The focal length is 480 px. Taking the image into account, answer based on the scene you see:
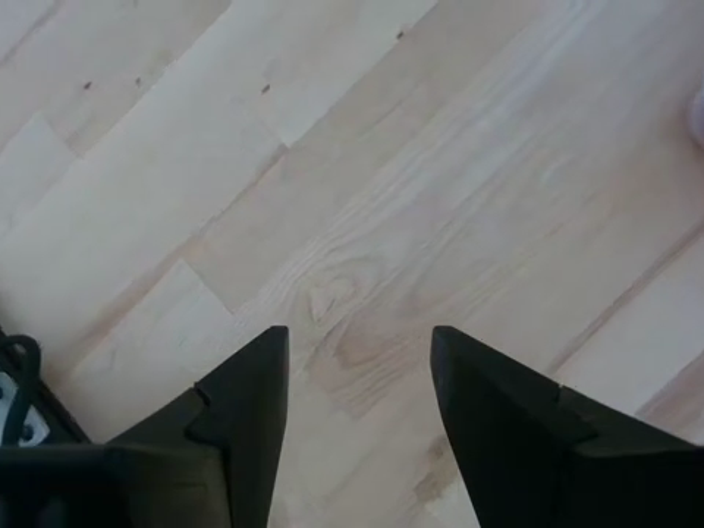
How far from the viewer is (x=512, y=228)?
0.27 meters

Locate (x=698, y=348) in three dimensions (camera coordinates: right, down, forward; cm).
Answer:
(17.8, 4.3, 25.4)

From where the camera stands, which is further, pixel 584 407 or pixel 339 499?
pixel 339 499

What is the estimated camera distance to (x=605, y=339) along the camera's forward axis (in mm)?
258

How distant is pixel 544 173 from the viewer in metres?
0.27

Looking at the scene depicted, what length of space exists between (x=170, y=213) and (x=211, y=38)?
111mm

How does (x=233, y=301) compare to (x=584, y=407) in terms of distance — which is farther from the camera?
(x=233, y=301)

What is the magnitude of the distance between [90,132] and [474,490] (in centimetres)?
30.4

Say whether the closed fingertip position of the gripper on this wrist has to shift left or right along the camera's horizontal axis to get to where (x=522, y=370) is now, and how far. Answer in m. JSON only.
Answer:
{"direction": "right", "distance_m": 0.026}

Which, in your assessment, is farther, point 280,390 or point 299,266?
point 299,266

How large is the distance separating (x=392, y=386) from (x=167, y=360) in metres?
0.13

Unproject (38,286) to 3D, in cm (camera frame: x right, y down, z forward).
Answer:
(-19.7, 1.4, 28.4)

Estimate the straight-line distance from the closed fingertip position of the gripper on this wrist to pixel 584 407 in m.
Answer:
0.05

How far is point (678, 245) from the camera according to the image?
259 millimetres

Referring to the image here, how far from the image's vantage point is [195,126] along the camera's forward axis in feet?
0.94

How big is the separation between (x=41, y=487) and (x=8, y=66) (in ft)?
1.20

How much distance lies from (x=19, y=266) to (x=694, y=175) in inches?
15.57

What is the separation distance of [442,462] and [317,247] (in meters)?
0.14

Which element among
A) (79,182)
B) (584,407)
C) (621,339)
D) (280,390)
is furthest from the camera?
(79,182)

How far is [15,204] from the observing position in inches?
11.42

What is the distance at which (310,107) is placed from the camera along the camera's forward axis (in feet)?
0.92

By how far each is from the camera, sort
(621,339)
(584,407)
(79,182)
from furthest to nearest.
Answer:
1. (79,182)
2. (621,339)
3. (584,407)

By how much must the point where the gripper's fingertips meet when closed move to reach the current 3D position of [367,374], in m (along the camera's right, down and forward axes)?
(0.005, 0.041, 0.156)

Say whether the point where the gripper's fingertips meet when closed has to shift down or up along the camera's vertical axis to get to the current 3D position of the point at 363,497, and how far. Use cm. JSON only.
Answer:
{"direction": "down", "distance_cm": 10.9}

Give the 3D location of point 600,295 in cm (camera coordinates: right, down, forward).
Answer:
(13.1, 1.7, 26.0)

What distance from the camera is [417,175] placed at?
10.74 inches

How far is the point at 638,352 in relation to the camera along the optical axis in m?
0.26
